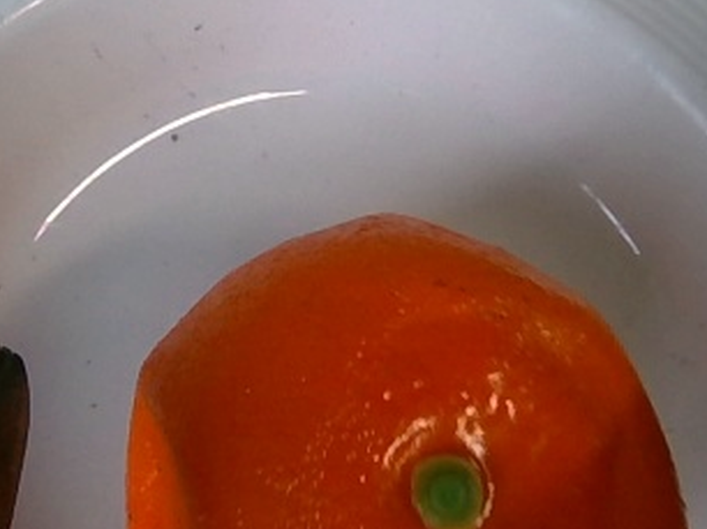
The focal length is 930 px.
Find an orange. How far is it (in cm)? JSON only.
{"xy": [405, 504], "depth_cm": 8.7}
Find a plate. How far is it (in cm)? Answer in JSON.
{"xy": [149, 35], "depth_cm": 15.2}
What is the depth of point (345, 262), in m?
0.10
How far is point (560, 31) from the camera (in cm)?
16.0
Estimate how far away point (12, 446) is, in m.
0.10
